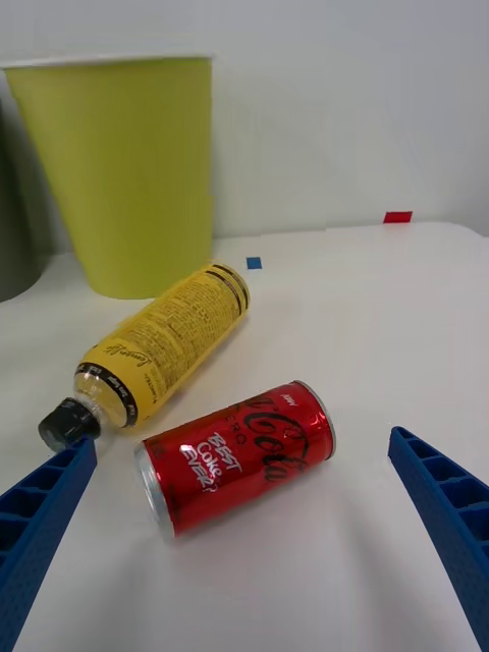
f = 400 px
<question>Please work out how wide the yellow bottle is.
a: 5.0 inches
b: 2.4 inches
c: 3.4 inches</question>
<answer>b</answer>
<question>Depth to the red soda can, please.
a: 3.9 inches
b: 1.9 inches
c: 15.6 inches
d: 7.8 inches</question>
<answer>d</answer>
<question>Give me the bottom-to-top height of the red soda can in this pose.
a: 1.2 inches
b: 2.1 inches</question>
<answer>b</answer>
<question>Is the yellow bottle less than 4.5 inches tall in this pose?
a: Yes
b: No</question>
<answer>a</answer>
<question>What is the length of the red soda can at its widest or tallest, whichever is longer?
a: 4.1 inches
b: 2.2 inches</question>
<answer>a</answer>
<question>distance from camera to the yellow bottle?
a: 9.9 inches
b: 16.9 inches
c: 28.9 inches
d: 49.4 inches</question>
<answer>a</answer>
